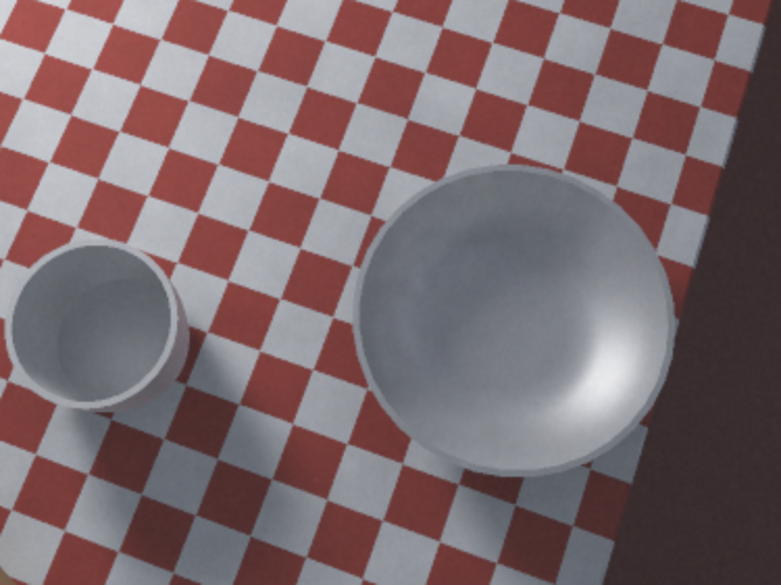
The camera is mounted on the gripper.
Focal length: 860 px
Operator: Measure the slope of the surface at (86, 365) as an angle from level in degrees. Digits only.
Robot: 0
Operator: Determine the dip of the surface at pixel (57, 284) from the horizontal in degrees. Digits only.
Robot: 85
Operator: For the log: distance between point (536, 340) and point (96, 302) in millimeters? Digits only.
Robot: 214
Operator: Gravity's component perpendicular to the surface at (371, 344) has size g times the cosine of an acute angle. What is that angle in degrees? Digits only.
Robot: 56
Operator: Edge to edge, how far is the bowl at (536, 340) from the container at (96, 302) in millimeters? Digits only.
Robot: 76
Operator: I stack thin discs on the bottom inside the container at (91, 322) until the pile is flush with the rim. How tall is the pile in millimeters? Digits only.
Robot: 43
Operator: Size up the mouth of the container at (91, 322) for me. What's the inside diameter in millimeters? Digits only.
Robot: 70
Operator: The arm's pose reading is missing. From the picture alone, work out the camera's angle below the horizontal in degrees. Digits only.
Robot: 76
